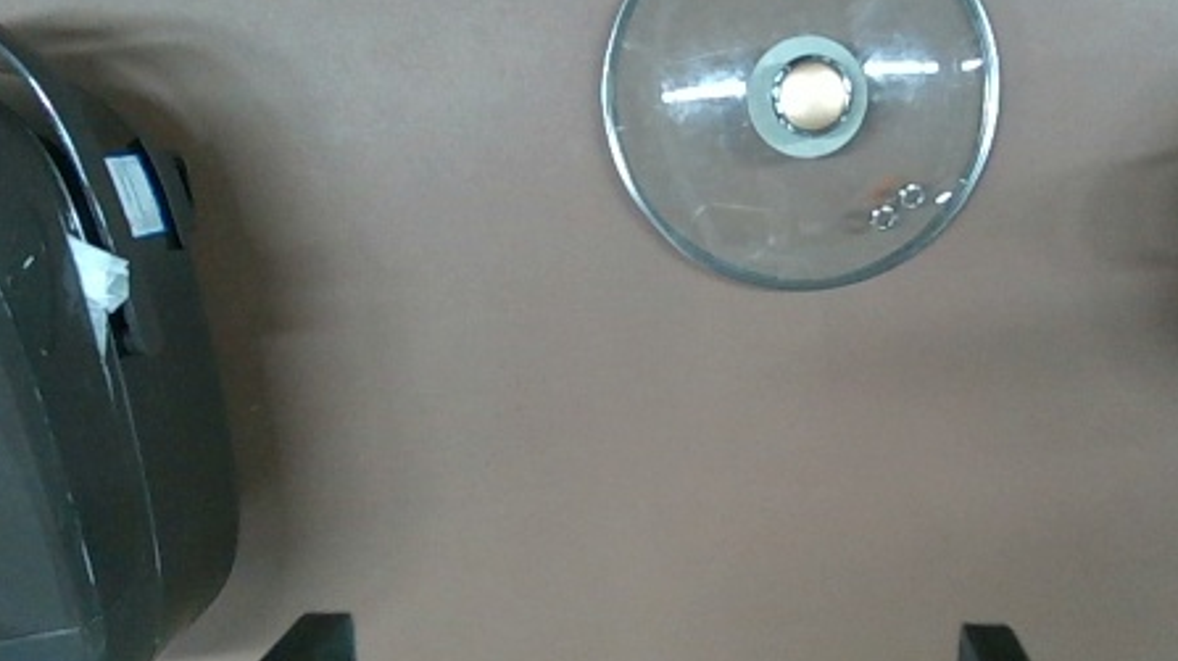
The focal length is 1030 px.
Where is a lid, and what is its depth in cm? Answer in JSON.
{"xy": [799, 72], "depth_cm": 57.2}
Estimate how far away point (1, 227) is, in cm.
45.7
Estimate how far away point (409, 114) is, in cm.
62.7
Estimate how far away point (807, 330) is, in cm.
65.5
